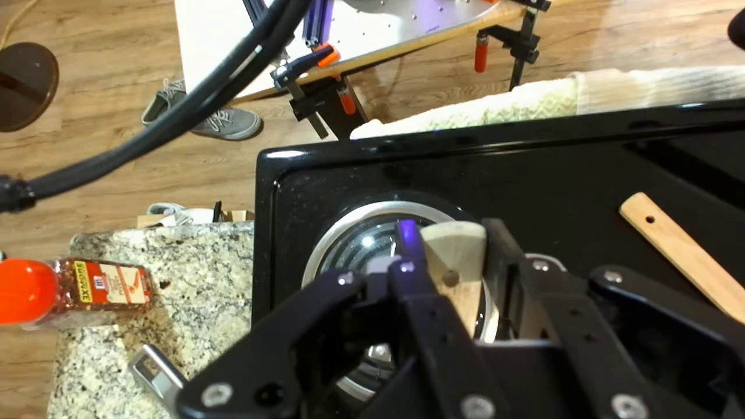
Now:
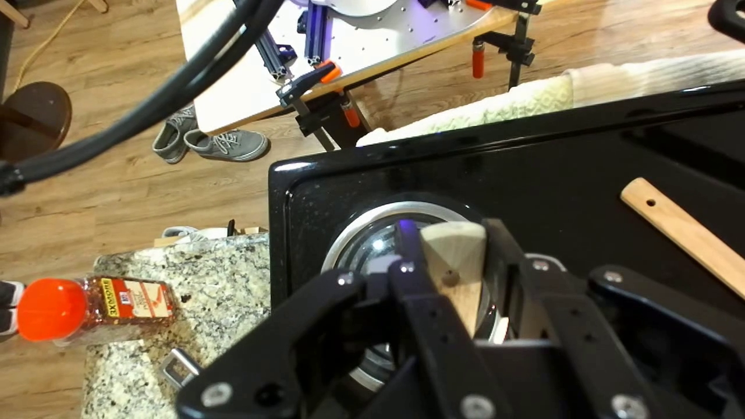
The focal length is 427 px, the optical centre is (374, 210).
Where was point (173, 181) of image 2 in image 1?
[161, 156]
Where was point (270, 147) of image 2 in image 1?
[263, 127]
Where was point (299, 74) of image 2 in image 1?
[295, 56]
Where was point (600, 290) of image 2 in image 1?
on the gripper
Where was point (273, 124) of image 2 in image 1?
[267, 104]
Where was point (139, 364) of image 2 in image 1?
[113, 350]
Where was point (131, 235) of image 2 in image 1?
[116, 209]
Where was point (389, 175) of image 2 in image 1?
[383, 172]
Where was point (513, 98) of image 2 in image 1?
[515, 98]
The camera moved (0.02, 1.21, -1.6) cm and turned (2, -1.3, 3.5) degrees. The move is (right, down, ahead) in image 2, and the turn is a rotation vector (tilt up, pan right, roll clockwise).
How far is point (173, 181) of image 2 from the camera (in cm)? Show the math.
Same point in image 1: (161, 156)
Lens distortion: small
Without the rotation = (161, 156) rotated by (-2, 1.3, -3.5) degrees = (171, 184)
Parallax in y = 184 - 181 = 3 px, too small to triangulate
Depth ~ 154.2 cm
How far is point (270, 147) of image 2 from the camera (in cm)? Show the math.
Same point in image 1: (263, 127)
Lens distortion: small
Without the rotation = (263, 127) rotated by (-2, 1.3, -3.5) degrees = (270, 149)
Parallax in y = 149 - 147 = 2 px, too small to triangulate
Depth ~ 148.5 cm
